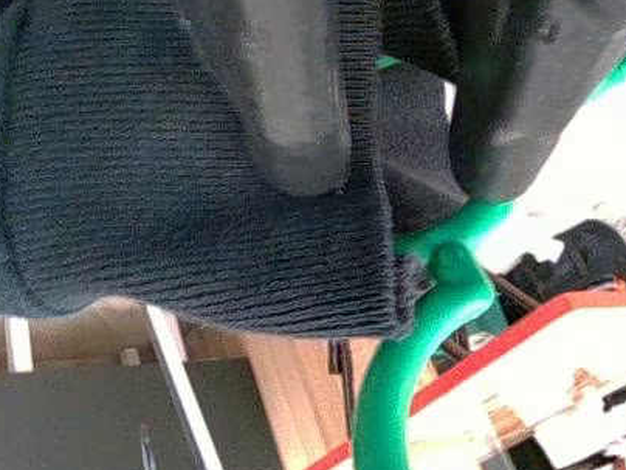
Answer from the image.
<question>Camera-to-point <237, 216> range? A rough figure will do.</question>
<answer>~10 cm</answer>
<question>How far off is point <265, 318> from whoever took this picture? A rough figure will do.</question>
<answer>~10 cm</answer>
<question>How far off is point <30, 98> from whoever took this picture? A rough figure will do.</question>
<answer>~11 cm</answer>
<question>what is distance of point <340, 129> to the camera
A rough figure will do.</question>
<answer>~8 cm</answer>
